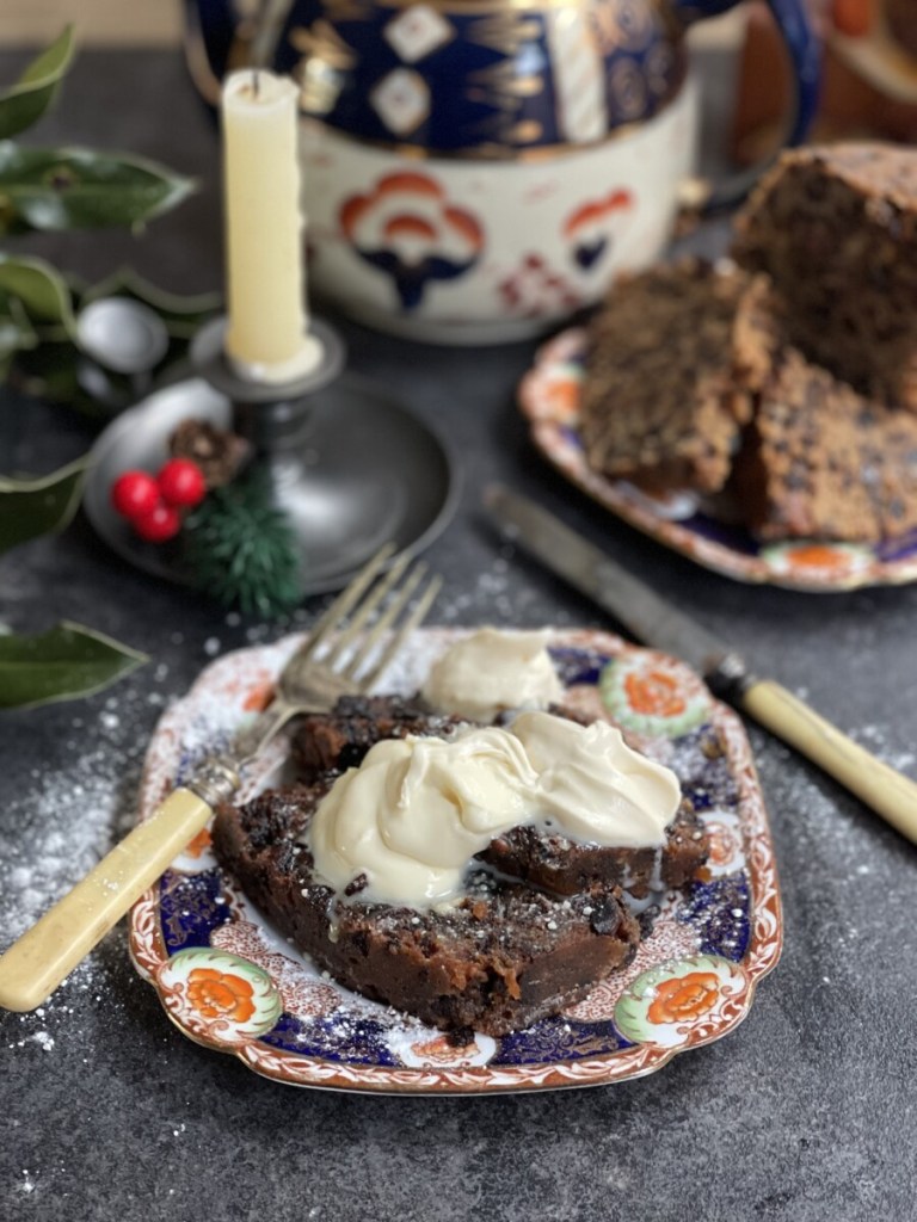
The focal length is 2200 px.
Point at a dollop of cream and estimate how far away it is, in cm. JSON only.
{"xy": [482, 801], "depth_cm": 59.9}
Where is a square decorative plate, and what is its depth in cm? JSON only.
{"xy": [394, 1049], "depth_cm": 58.2}
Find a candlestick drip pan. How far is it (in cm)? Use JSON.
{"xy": [311, 469], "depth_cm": 78.7}
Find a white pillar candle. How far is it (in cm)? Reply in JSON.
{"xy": [264, 232], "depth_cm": 70.5}
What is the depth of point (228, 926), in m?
0.612
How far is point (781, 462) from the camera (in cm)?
75.1
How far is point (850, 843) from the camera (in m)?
0.666
